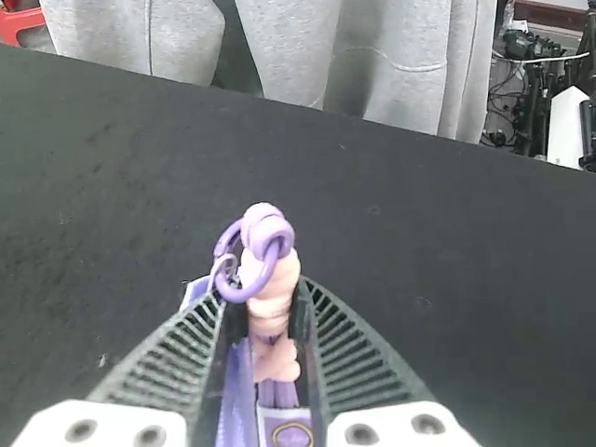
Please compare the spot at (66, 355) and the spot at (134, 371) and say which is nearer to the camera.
The spot at (134, 371).

